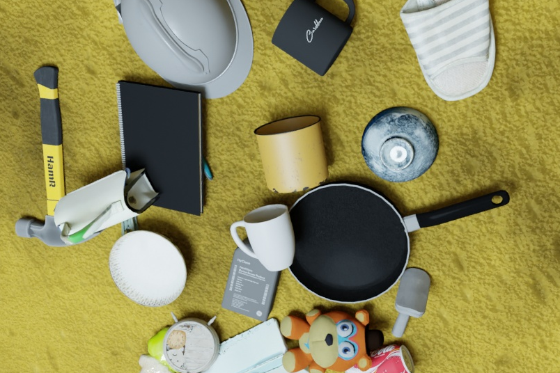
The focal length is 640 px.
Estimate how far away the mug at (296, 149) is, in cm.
97.1
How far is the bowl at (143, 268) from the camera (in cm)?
112.3
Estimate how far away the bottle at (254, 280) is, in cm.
108.1
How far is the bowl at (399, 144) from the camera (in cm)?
93.6
